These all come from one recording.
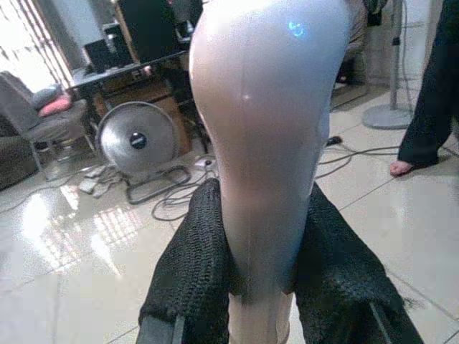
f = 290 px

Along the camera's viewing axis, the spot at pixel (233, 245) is 65 millimeters out.
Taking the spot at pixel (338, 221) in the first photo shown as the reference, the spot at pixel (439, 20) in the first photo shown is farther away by 934 millimeters.
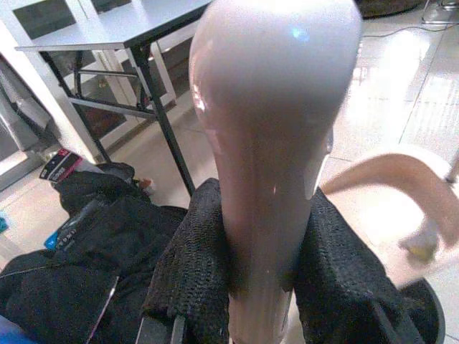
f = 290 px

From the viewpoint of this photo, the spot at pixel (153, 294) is 59 millimeters away.
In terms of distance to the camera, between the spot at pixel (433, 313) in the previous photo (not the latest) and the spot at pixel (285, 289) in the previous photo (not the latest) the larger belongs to the spot at pixel (433, 313) in the previous photo (not the latest).
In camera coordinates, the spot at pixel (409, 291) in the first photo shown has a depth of 838 millimeters.
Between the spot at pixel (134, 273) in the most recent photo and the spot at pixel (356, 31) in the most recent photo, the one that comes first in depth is the spot at pixel (356, 31) in the most recent photo.
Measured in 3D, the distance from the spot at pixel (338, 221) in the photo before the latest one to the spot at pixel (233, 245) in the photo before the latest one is 26 millimeters.
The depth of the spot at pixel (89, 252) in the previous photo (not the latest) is 1252 millimeters.
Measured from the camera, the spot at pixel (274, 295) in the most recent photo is 75 millimeters away.
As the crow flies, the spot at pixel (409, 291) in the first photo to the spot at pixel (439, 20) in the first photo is 902 millimeters.
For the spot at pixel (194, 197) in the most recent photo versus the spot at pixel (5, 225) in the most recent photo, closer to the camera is the spot at pixel (194, 197) in the most recent photo.
